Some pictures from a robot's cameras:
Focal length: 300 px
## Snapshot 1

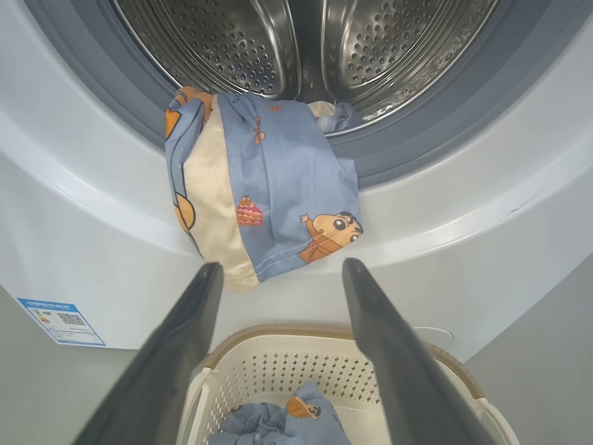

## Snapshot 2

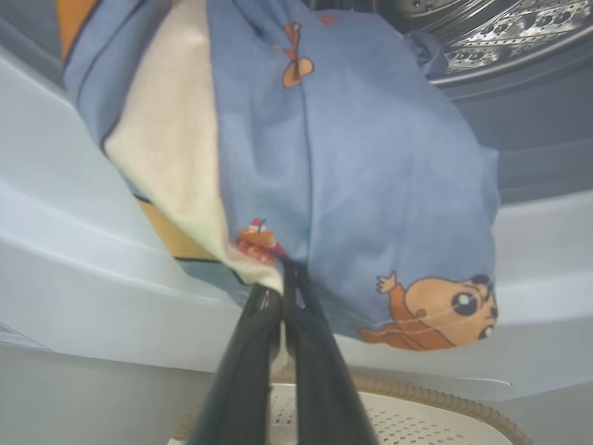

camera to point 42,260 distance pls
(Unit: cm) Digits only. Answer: 13.7
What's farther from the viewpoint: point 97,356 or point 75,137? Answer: point 97,356
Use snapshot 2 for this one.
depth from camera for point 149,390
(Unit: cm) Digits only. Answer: 31.8
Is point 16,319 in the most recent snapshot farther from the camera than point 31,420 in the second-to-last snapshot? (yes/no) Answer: no
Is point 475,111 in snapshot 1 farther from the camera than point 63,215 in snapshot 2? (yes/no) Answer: yes
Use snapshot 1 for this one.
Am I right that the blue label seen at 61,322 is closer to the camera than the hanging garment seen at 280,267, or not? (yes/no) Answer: no
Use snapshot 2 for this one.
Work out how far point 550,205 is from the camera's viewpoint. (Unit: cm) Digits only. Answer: 11.3
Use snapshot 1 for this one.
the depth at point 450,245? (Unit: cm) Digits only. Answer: 26.0
